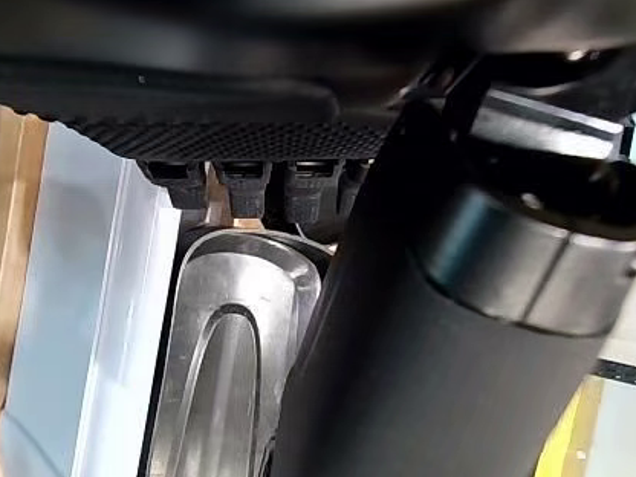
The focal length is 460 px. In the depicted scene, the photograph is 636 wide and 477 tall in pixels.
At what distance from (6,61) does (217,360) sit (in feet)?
0.87

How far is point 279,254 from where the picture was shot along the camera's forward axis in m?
0.32

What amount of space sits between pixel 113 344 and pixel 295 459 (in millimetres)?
182

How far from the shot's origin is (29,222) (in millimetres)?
443

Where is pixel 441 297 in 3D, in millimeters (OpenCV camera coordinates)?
(14, 7, 55)

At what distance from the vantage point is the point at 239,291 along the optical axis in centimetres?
30.0

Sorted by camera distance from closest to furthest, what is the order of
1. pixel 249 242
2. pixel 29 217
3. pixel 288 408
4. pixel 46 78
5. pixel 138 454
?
pixel 46 78
pixel 288 408
pixel 138 454
pixel 249 242
pixel 29 217

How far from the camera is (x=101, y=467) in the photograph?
0.22 m

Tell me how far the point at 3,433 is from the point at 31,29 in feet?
1.63

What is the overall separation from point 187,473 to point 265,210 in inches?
8.36

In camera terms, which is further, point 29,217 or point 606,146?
point 29,217

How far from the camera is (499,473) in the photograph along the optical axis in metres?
0.07

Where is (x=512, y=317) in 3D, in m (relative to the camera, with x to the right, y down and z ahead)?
(0.022, 0.009, 0.054)

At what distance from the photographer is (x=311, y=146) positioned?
0.09 m

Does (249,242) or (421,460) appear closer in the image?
(421,460)

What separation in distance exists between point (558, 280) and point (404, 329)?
0.02m

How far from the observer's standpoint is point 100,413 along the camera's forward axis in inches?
8.87

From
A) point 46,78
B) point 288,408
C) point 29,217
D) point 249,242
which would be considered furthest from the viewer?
point 29,217

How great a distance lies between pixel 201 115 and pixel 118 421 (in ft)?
0.68

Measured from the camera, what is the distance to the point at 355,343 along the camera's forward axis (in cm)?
6.3

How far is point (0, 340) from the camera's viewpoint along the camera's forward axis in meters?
0.44

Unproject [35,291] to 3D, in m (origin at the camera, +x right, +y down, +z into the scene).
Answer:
(-0.251, 0.047, 0.393)
